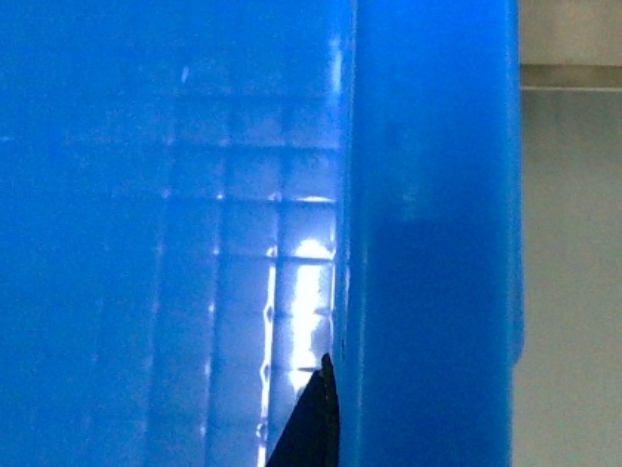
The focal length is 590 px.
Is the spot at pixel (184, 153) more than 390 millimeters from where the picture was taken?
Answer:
no
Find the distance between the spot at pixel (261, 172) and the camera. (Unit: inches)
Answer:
8.8 inches
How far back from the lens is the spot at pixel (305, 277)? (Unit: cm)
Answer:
21.4 centimeters
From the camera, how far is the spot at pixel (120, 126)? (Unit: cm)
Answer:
22.7 centimeters
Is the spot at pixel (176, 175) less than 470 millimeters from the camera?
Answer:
yes
